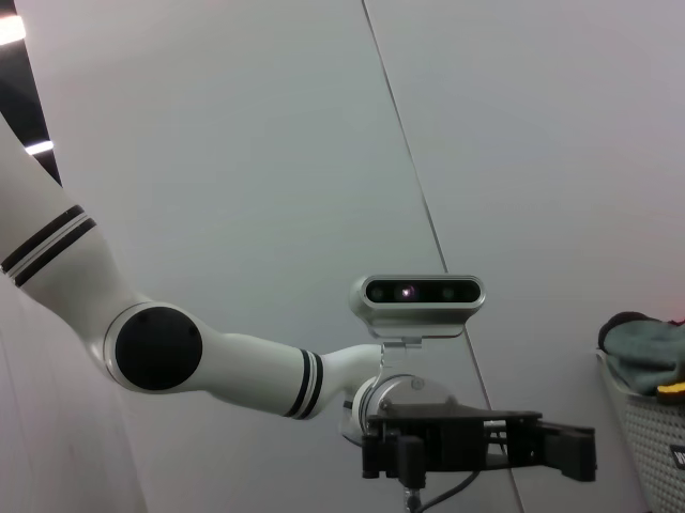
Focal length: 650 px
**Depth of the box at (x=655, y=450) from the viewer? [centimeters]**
Relative to the camera, the box at (x=655, y=450) sits at a depth of 60.8 cm.

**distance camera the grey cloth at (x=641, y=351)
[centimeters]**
From the lens, the grey cloth at (x=641, y=351) is about 58.2 cm away.

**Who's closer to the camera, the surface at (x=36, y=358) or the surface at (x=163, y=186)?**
Of the surface at (x=36, y=358) and the surface at (x=163, y=186), nearest the camera position is the surface at (x=163, y=186).

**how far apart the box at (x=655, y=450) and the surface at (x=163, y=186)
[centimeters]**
Measured point to point, the box at (x=655, y=450) and the surface at (x=163, y=186) are 58.0 cm apart.

